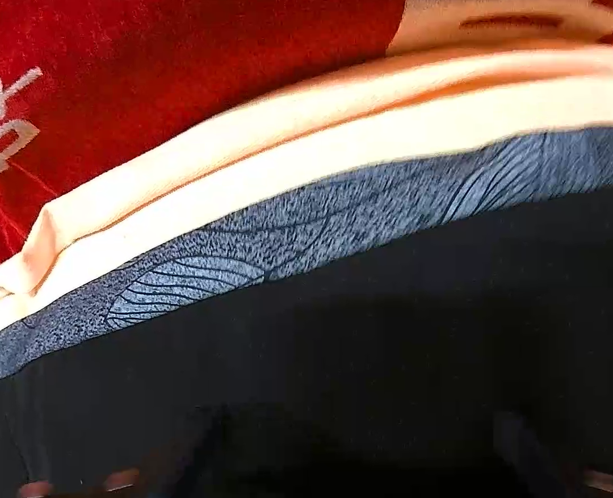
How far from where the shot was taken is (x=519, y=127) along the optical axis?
13.4 cm

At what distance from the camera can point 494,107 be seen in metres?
0.139

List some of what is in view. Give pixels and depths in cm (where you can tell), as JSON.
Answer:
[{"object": "folded black pants", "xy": [414, 352]}, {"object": "cream fabric", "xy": [301, 148], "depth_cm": 14.9}]

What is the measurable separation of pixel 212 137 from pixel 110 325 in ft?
0.356

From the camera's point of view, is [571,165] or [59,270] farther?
[59,270]

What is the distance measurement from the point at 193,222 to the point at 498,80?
0.165 metres

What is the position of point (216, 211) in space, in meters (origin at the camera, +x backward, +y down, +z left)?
(-0.152, -0.017, 0.040)

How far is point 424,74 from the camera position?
154 millimetres

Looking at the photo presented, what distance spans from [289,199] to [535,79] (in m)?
0.145

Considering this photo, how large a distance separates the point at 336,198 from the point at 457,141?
2.24 inches

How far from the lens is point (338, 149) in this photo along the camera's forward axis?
0.146 metres

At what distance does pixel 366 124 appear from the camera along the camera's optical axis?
0.147m

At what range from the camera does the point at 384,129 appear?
14.4 centimetres

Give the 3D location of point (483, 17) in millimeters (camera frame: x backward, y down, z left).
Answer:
(-149, -135, -90)

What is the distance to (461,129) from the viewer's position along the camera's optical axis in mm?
137

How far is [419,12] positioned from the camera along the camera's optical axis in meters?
0.147
